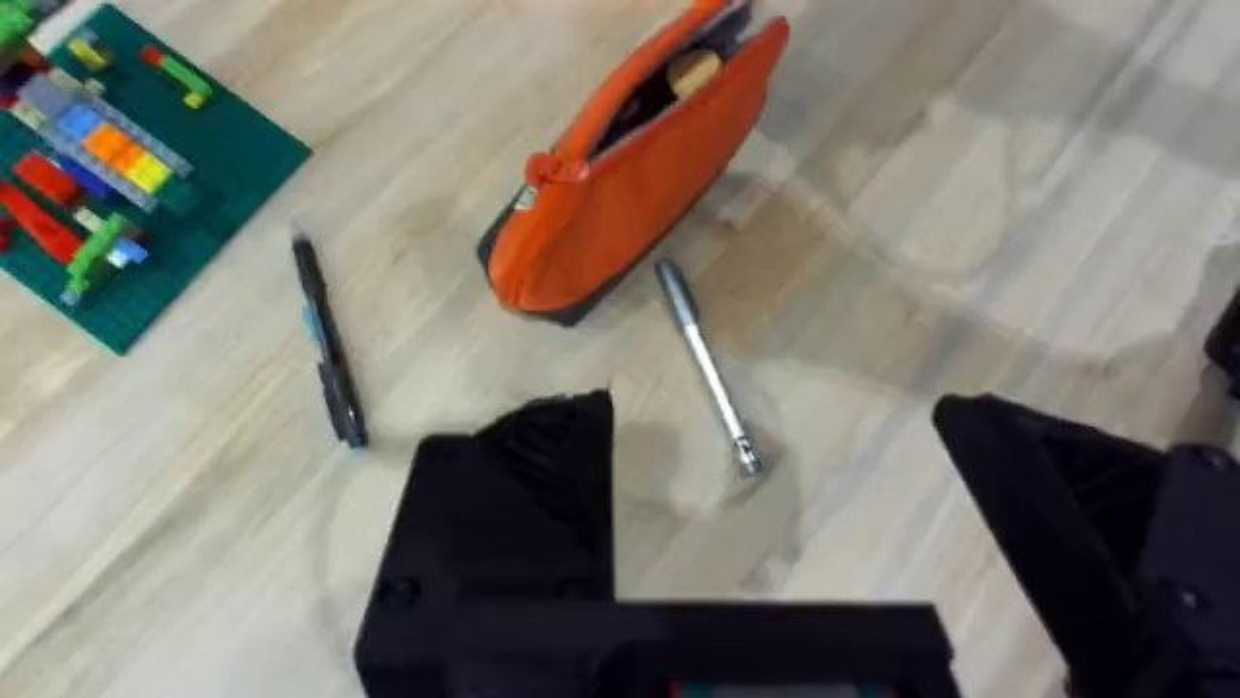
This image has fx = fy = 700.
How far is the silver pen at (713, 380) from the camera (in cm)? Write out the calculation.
Real size ~ 14.0 cm
Edges: (663, 260), (752, 473)
Size in pixels = sqrt((752 - 663)**2 + (473 - 260)**2) = 231 px
Depth = focal length * real size / size in pixels = 700 * 14.0 / 231 = 42.4 cm
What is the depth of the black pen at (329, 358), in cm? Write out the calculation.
Real size ~ 13.1 cm
Edges: (293, 236), (356, 448)
Size in pixels = sqrt((356 - 293)**2 + (448 - 236)**2) = 221 px
Depth = focal length * real size / size in pixels = 700 * 13.1 / 221 = 41.5 cm
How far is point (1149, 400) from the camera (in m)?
0.466
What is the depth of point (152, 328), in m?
0.403
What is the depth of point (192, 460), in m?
0.393
